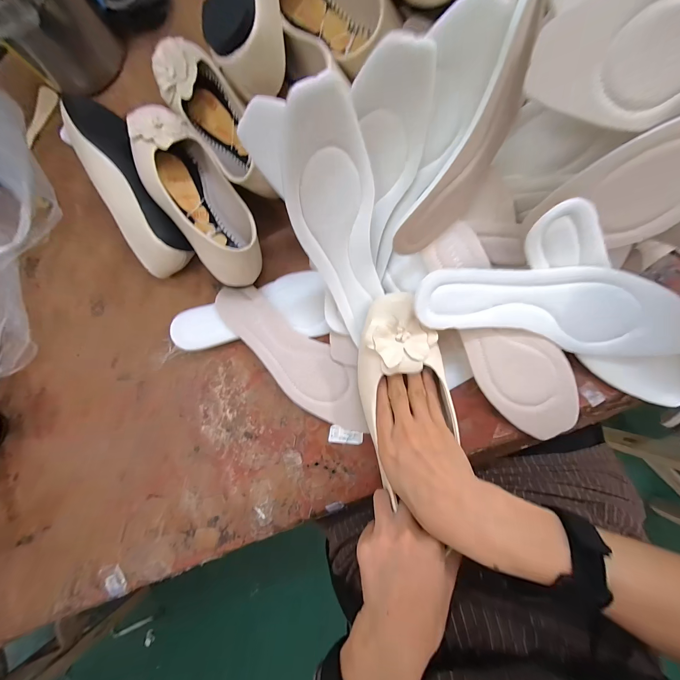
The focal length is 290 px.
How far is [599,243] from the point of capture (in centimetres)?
25.1

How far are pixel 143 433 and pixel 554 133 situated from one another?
0.565 metres

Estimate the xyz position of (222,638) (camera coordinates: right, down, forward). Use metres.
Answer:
(-0.421, 1.073, 1.031)

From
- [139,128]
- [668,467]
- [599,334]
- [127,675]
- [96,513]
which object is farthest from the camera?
[127,675]

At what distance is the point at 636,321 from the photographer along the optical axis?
26.8 cm

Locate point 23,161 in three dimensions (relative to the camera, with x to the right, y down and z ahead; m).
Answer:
(-0.356, -0.200, 0.322)

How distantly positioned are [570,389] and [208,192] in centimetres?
48.2

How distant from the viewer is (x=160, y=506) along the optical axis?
364mm

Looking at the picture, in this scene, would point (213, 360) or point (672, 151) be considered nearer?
point (672, 151)

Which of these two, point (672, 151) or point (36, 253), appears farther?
point (36, 253)

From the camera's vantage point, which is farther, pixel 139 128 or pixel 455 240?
pixel 139 128

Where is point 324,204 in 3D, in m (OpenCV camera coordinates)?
(-0.014, -0.123, 0.259)

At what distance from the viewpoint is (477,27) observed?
0.200 metres

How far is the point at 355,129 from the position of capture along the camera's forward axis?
0.749 feet

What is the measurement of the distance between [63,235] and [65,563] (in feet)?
1.433

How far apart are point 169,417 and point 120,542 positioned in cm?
16.9

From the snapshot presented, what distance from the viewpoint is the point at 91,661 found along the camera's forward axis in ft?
3.509

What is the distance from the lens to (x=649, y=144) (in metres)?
0.215

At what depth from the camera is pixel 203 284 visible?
0.386 metres

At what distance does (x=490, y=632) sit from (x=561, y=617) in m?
0.062

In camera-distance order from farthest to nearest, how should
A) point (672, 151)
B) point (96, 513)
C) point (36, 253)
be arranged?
point (36, 253)
point (96, 513)
point (672, 151)

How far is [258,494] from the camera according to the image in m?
0.348

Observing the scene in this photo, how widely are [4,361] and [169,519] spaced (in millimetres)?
306
